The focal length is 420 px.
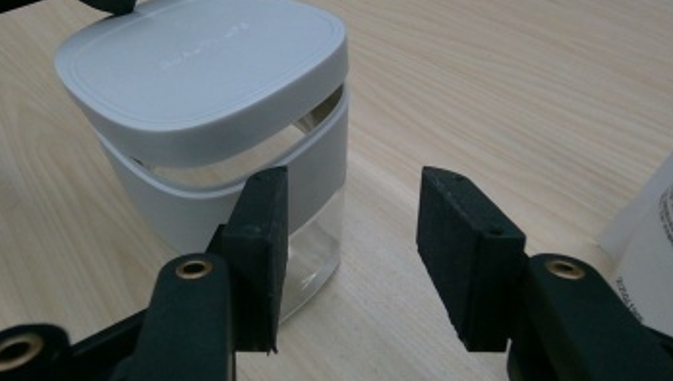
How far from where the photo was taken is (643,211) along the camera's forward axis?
18.8 cm

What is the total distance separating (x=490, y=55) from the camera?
13.05 inches

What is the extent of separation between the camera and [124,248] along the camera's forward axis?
0.213 metres

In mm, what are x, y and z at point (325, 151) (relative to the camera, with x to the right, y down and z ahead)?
(-3, -12, 129)

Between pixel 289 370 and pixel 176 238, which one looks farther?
pixel 289 370

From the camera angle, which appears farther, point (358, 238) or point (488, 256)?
point (358, 238)

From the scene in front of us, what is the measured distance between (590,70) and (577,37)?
0.152ft

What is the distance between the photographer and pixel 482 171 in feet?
0.831

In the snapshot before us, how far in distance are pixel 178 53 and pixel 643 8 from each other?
17.11 inches

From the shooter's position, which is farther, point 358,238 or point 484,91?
point 484,91

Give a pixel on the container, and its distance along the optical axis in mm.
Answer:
(200, 87), 115 mm

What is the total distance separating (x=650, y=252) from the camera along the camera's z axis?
0.171m

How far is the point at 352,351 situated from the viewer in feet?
0.606

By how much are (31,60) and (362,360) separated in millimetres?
331

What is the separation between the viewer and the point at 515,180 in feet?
0.819

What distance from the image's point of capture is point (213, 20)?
14.0cm

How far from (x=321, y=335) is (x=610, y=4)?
40.3cm

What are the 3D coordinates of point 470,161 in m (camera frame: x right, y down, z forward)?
(0.081, -0.018, 0.258)
